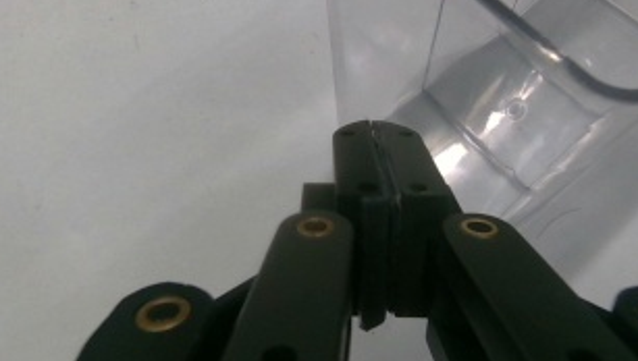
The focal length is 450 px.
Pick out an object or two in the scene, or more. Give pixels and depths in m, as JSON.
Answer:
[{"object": "box", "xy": [524, 110], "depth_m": 0.161}]

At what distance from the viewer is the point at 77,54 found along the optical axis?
0.190 metres

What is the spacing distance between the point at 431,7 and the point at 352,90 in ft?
0.166

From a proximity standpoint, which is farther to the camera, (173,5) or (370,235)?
(173,5)

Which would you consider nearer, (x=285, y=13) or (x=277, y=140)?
(x=277, y=140)

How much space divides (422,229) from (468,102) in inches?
3.65

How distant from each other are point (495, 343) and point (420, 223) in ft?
0.104

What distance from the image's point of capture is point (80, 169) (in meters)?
0.168

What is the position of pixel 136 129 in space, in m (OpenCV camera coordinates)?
(-0.068, -0.019, 0.172)

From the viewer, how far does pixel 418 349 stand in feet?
0.434

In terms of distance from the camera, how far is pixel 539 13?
0.177 metres

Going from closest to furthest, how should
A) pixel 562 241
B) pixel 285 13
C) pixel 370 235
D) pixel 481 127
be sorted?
1. pixel 370 235
2. pixel 562 241
3. pixel 481 127
4. pixel 285 13

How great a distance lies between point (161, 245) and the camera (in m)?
0.153

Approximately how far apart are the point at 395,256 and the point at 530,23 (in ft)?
0.439

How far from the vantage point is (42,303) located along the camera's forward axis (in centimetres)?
14.8

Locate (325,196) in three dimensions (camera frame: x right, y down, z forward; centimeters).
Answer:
(0.2, 0.4, 10.0)

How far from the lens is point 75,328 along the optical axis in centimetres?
14.4

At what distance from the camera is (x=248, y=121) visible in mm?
170
